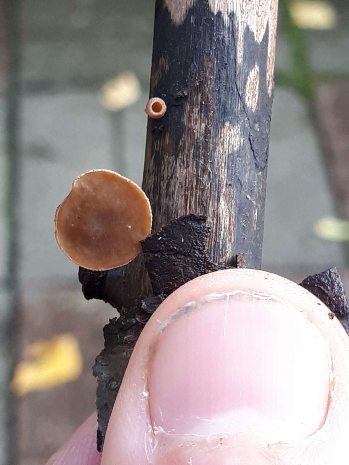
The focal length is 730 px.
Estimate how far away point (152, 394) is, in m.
0.176
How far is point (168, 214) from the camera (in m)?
0.189
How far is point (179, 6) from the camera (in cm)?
18.8
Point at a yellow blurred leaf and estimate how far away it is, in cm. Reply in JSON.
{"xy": [48, 365], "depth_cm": 35.5}
